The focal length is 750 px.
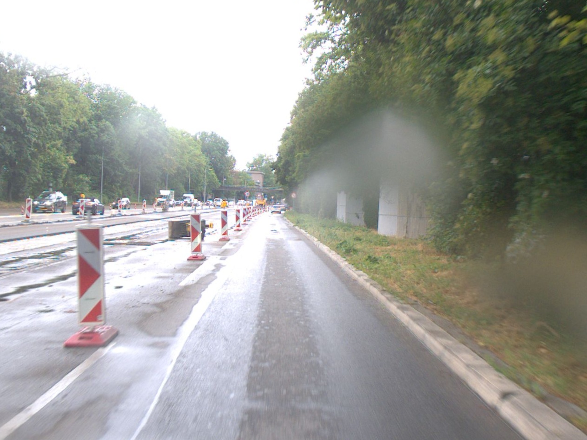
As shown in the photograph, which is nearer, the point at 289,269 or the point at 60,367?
the point at 60,367

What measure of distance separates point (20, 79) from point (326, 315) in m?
61.4

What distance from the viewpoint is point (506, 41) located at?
7.87 meters

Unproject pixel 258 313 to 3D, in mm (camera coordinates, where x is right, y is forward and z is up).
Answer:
(-496, 10664, -1259)

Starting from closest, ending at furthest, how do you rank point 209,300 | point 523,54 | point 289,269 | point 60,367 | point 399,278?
point 60,367
point 523,54
point 209,300
point 399,278
point 289,269

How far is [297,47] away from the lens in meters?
36.4

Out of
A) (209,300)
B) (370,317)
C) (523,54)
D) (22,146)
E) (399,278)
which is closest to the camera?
(523,54)

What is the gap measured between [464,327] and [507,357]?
1983 mm

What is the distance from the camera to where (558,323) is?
773 cm

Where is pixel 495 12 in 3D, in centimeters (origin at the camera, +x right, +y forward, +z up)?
(230, 845, 225)

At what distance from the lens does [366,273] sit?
15.7m

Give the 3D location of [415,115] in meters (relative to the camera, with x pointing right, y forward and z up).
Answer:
(1.58, 9.72, 1.30)

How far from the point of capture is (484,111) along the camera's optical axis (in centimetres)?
839

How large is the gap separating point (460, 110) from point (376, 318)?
10.4 feet

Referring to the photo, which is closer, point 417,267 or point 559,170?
point 559,170

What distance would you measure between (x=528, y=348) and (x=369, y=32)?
20.1ft

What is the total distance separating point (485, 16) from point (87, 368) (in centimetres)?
655

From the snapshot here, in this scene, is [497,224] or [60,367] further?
[497,224]

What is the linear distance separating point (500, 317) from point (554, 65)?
317 cm

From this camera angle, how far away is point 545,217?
850 centimetres

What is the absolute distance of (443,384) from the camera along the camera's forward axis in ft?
21.7

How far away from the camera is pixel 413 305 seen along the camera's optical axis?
35.0 feet

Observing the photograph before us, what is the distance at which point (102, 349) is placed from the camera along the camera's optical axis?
7999mm
